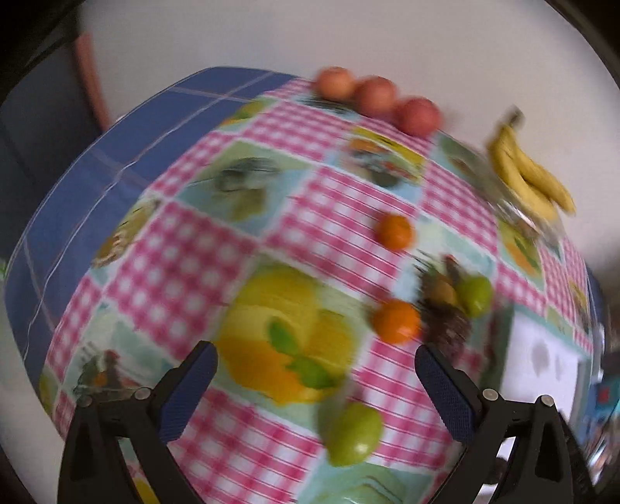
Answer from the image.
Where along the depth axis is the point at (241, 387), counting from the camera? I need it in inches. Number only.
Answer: 6.2
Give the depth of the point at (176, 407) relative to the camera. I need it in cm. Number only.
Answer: 6.3
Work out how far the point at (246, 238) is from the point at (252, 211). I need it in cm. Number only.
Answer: 3.1
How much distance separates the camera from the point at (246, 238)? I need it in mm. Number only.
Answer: 207
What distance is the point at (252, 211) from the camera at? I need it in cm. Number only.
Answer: 22.0
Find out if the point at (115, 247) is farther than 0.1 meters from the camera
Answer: yes
